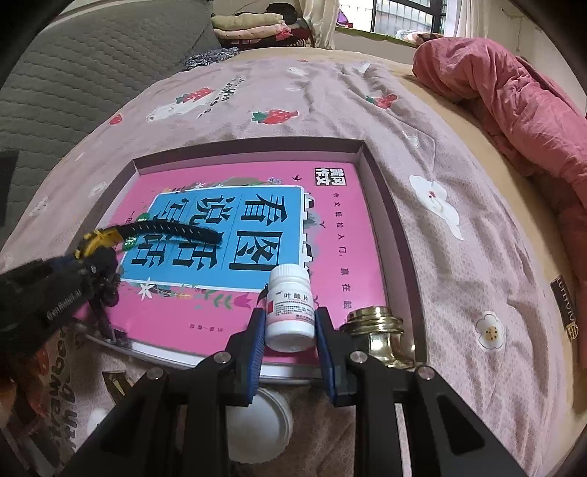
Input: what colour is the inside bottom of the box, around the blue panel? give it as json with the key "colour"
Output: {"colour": "pink"}
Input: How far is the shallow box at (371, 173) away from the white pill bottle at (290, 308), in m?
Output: 0.161 m or so.
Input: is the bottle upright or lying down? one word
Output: upright
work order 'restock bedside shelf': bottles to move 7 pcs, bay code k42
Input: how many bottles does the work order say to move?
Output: 7 pcs
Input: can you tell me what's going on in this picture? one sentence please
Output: a black gripper is holding a small white bottle over a shallow box on a bed with a strawberry-patterned cover, while another gripper on the left holds something dark.
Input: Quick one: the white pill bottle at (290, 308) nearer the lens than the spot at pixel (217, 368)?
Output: no
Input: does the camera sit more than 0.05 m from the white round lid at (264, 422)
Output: yes
